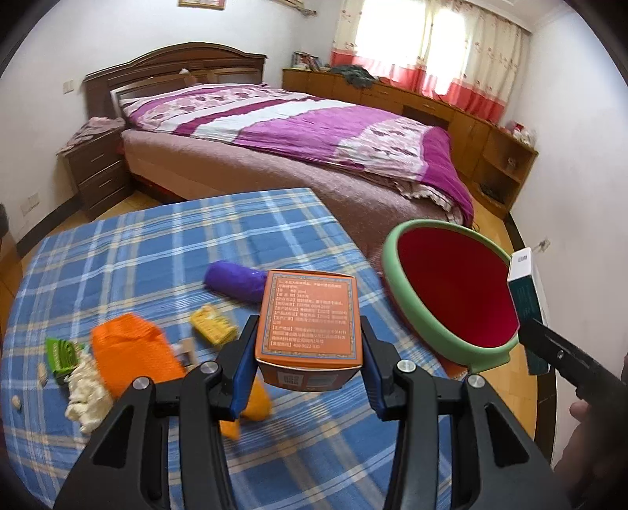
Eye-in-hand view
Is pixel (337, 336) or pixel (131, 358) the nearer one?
Pixel (337, 336).
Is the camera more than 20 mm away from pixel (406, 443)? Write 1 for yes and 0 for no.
1
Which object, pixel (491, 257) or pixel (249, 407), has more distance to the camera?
Pixel (491, 257).
